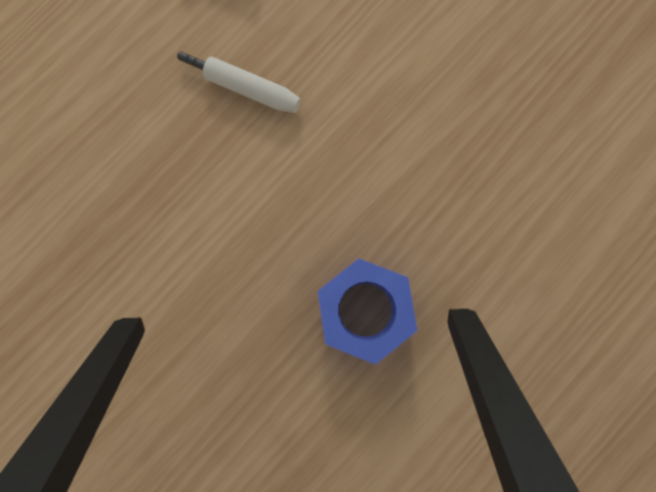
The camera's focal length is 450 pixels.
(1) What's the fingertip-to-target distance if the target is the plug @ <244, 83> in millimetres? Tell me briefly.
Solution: About 110 mm straight-line.
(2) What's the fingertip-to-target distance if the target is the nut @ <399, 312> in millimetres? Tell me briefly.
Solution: About 58 mm straight-line.
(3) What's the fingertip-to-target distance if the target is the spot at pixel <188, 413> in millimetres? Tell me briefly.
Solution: About 90 mm straight-line.
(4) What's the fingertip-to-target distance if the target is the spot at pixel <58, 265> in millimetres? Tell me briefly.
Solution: About 124 mm straight-line.
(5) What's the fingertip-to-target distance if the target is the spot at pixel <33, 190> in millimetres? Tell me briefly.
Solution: About 143 mm straight-line.
